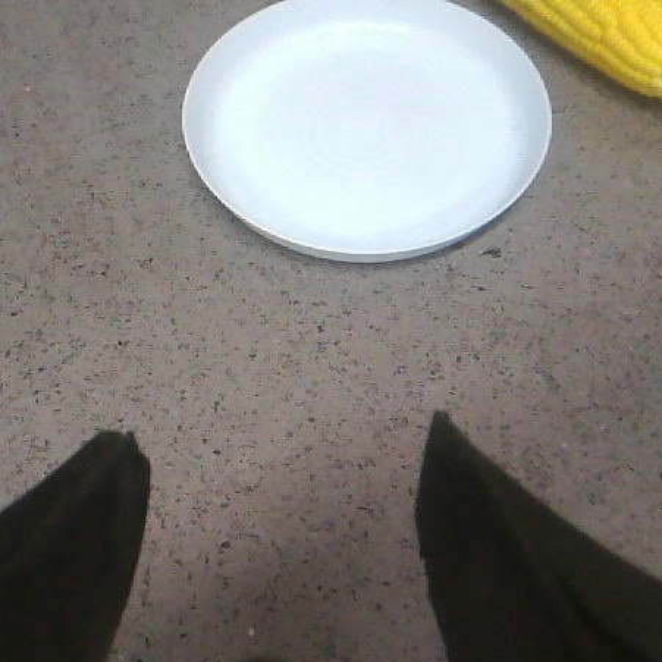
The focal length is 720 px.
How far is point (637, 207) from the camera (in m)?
0.35
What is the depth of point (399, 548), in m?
0.27
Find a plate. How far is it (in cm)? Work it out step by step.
Pixel: (364, 131)
Endpoints: (184, 130), (549, 130)
Apparent size = 549 - 184 = 365 px
True size: about 18.0 cm
Depth = focal length * true size / apparent size = 720 * 18.0 / 365 = 35.5 cm
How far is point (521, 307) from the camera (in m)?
0.33
